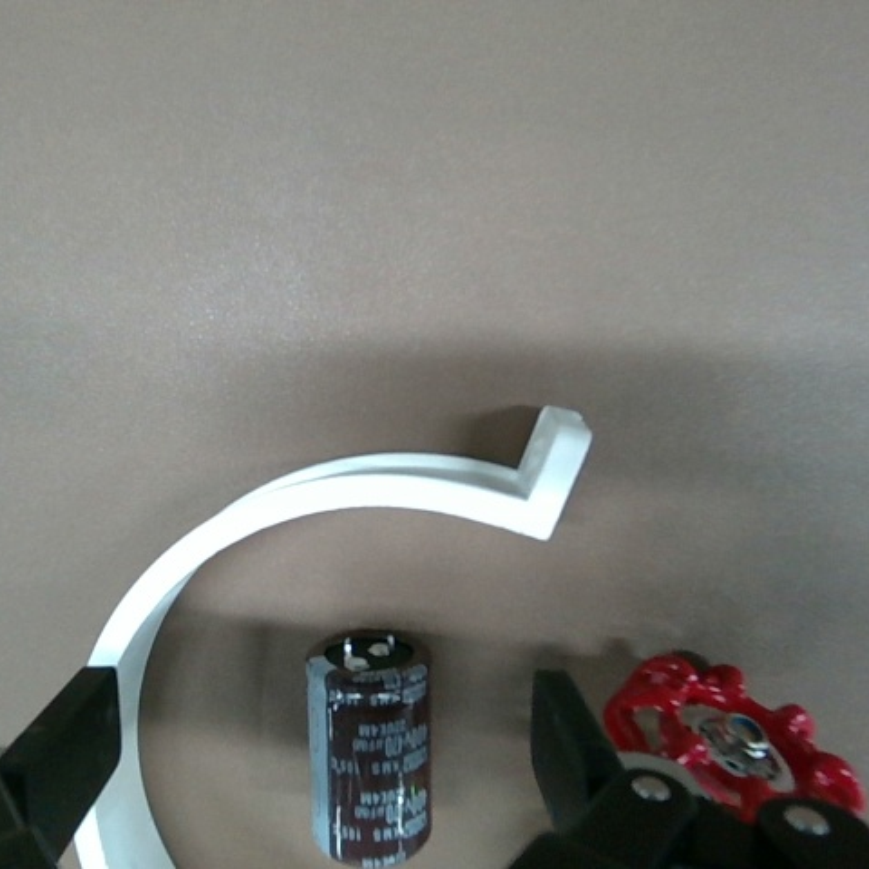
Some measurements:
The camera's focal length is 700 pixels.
With the white bracket as the goal, is the required motion of the red valve to the left or to the right in the image?
=> left
Horizontally, relative to the red valve, is the electrolytic capacitor left or right in the picture?
=> left
As seen in this image, should the gripper go down or up to get clear of the white bracket?
=> down
On screen, is the white bracket positioned down or up compared with the electrolytic capacitor?
=> up
